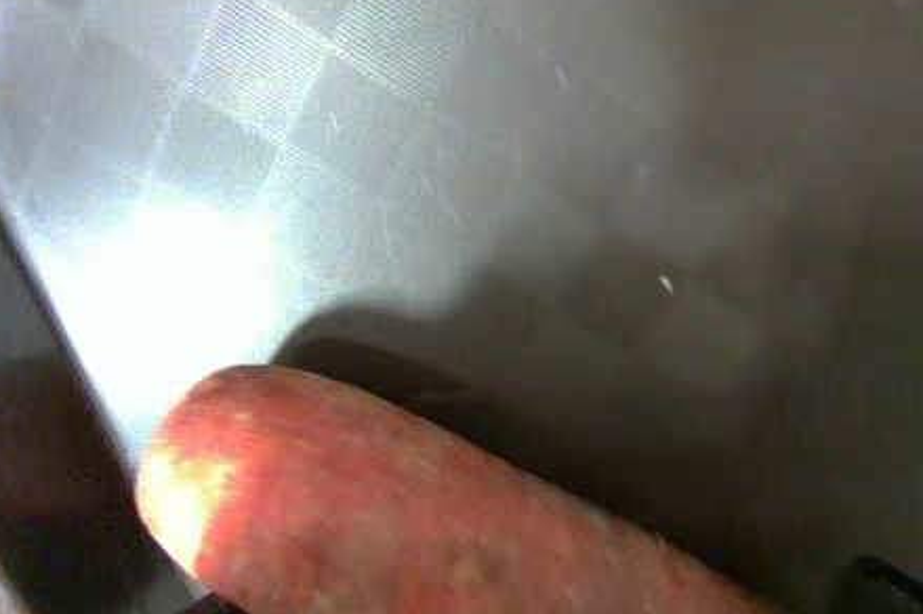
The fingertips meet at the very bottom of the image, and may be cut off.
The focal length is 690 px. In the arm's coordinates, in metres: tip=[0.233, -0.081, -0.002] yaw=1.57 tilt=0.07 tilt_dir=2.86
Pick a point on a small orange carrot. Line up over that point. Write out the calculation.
Small orange carrot: pixel (450, 556)
Going straight down, the gripper lands at: (553, 598)
Error right in the picture ≈ -0.011 m
Error up in the picture ≈ 0.018 m
Picture right, in the arm's axes = (cos(yaw), sin(yaw)) = (cos(1.57), sin(1.57)) = (0.001, 1.000)
Picture up, in the arm's axes = (-sin(yaw), cos(yaw)) = (-1.000, 0.001)
Move = error right · picture right + error up · picture up = -0.011 · (0.001, 1.000) + 0.018 · (-1.000, 0.001) = (-0.018, -0.011) m
Target = tip + move = (0.233, -0.081) + (-0.018, -0.011) = (0.215, -0.092) m
Distance to move = √((-0.018)² + (-0.011)²) = 0.021 m
Lined up before the move (within 0.02 m)? 0.021 ≥ 0.02, so no
